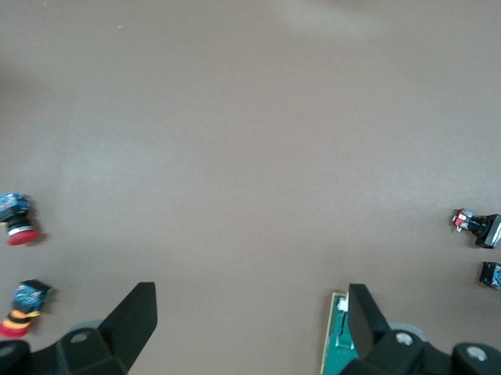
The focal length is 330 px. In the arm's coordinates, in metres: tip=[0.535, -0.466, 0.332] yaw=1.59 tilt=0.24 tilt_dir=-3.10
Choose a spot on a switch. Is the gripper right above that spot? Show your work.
Switch: at (337, 344)
Spot straight below the gripper: (268, 253)
Offset right in the image ≈ 0.095 m
Offset up in the image ≈ -0.124 m
Image right, in the arm's axes = (cos(yaw), sin(yaw)) = (cos(1.59), sin(1.59)) = (-0.019, 1.000)
Image up, in the arm's axes = (-sin(yaw), cos(yaw)) = (-1.000, -0.019)
Move = offset right × image right + offset up × image up = 0.095 × (-0.019, 1.000) + (-0.124) × (-1.000, -0.019) = (0.122, 0.097) m
New position = tip + move = (0.535, -0.466) + (0.122, 0.097) = (0.657, -0.369) m
Distance to move = √(0.122² + 0.097²) = 0.156 m
Lined up (within 0.02 m)? 0.156 ≥ 0.02, so no
